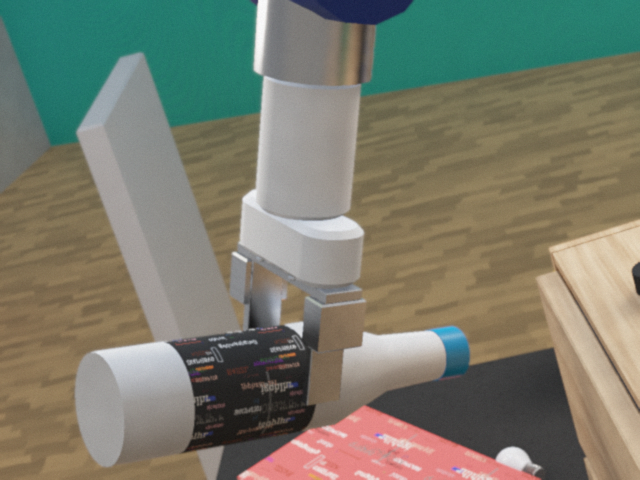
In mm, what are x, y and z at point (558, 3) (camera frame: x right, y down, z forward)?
(670, -665, 4549)

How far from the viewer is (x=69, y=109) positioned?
5251 millimetres

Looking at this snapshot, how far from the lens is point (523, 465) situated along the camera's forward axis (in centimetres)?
125.6

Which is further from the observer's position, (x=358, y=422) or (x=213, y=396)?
(x=358, y=422)

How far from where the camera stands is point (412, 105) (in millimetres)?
4685

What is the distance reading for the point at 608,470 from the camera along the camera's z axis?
76.9 cm

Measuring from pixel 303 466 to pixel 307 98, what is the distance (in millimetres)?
544

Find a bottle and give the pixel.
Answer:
[239, 388]

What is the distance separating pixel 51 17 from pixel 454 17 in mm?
1312

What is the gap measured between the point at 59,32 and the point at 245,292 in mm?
4344

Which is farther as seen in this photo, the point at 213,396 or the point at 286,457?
the point at 286,457

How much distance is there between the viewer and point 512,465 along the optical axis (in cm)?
125.9

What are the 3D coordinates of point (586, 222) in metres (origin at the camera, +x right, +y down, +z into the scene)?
(0.601, -0.039, 3.650)

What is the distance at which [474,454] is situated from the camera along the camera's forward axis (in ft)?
4.10

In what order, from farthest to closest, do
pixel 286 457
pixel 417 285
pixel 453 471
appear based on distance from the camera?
pixel 417 285 → pixel 286 457 → pixel 453 471

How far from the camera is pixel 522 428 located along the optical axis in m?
1.34

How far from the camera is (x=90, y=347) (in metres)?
3.82

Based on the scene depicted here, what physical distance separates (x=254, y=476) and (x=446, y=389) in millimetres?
214
